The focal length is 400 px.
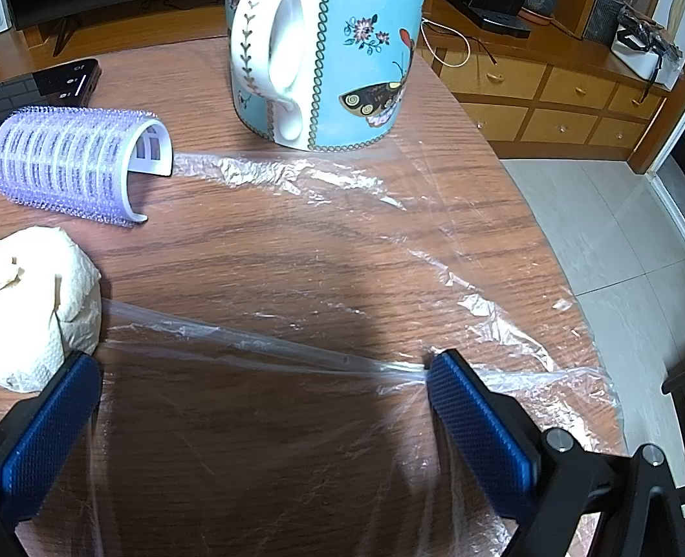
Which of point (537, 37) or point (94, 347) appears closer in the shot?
point (94, 347)

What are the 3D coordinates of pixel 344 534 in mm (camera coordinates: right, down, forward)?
(4, 68, 91)

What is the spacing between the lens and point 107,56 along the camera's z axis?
187 millimetres

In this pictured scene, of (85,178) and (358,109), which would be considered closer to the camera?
(85,178)

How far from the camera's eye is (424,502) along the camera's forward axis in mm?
98

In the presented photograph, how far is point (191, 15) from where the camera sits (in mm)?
855

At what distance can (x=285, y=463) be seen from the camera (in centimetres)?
9.8

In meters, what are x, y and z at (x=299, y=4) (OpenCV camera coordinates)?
(-0.010, -0.086, 0.104)

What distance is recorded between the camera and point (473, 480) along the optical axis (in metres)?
0.10

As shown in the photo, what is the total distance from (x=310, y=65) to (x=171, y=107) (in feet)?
0.27

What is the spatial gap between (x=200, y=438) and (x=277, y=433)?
2.1 cm

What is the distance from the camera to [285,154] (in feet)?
0.51

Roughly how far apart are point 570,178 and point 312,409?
5.839 ft

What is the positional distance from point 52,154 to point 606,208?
185.9cm

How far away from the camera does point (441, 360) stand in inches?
4.29

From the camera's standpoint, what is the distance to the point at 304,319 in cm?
12.1

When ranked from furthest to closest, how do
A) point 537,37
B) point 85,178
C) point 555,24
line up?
1. point 555,24
2. point 537,37
3. point 85,178
